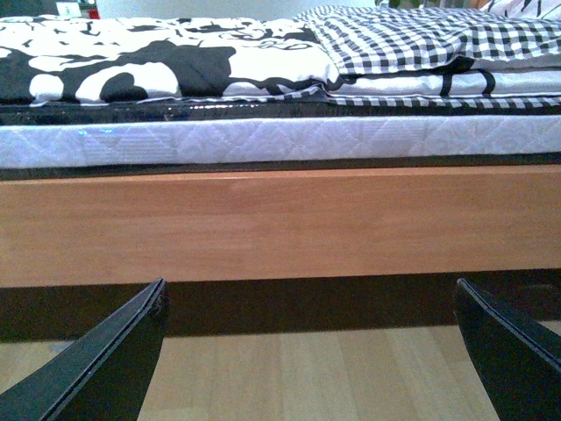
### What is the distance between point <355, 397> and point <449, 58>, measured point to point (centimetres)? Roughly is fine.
57cm.

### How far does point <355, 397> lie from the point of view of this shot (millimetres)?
628mm.

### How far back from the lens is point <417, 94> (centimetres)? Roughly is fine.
44cm.

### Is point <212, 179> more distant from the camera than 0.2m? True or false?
True.

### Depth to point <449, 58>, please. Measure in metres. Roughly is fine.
0.44m.

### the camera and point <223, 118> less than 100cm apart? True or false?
True.

